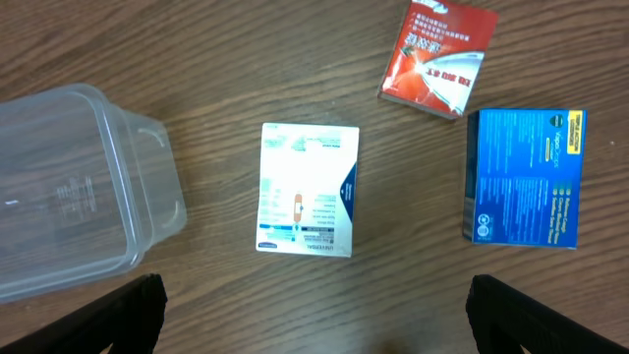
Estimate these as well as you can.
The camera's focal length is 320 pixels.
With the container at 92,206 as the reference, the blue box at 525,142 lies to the right in the picture.
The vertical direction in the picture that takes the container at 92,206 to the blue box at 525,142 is up.
